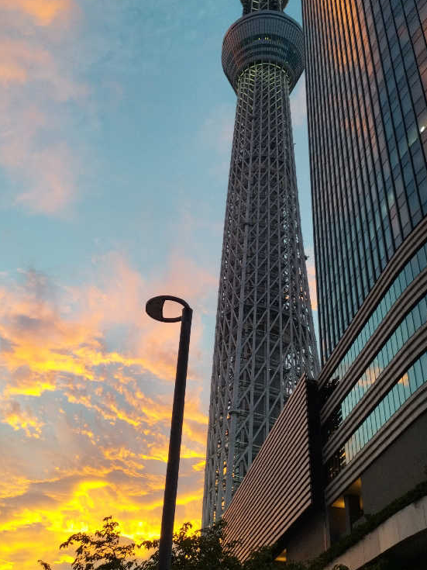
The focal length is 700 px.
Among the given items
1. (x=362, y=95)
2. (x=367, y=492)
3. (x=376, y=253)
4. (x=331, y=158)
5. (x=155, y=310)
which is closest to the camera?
(x=155, y=310)

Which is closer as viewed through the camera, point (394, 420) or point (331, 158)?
point (394, 420)

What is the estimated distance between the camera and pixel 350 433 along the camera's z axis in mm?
51729

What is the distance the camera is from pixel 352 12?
73073 millimetres

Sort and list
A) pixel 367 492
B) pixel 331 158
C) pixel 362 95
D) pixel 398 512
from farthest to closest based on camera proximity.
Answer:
pixel 331 158 > pixel 362 95 > pixel 367 492 > pixel 398 512

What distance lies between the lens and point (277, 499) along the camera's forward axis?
6360cm

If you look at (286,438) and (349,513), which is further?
(286,438)

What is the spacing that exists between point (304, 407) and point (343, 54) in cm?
3963

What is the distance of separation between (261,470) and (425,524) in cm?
3831

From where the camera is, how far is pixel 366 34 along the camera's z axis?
66.4 m

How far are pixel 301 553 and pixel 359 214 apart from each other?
29.5 meters

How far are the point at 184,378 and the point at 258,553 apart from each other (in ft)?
52.1

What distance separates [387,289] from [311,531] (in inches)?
836

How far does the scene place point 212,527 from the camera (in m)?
30.8

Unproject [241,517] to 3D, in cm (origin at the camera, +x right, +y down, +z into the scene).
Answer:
(303, 2548, 7764)

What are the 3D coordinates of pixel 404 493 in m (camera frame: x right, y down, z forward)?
(10.78, 11.73, 40.15)

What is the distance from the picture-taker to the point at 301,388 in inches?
2450

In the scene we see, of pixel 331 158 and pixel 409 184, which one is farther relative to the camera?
pixel 331 158

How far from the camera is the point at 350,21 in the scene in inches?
2915

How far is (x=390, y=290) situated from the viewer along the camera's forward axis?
162 ft

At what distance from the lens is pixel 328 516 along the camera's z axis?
5372 cm

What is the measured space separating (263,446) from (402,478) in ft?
112

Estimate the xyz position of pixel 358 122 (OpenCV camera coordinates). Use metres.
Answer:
(13.83, -15.49, 66.53)
